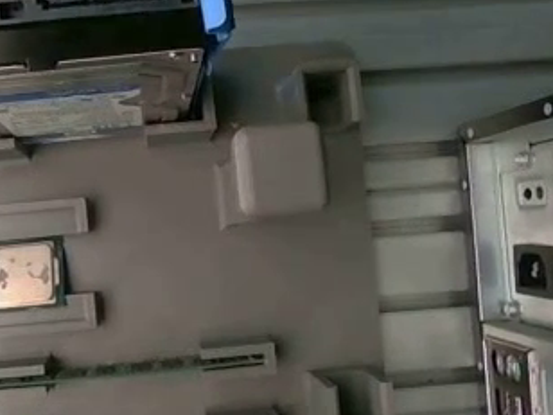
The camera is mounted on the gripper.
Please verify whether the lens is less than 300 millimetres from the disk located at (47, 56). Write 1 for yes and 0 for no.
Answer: 1
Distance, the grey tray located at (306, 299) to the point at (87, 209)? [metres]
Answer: Just about 0.121 metres.
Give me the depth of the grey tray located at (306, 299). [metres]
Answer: It's roughly 0.371 metres from the lens.
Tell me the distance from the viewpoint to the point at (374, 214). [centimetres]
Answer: I'd estimate 38.5 centimetres.
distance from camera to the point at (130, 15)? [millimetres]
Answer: I'd estimate 213 millimetres.
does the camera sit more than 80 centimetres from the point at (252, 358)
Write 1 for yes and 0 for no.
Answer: 0
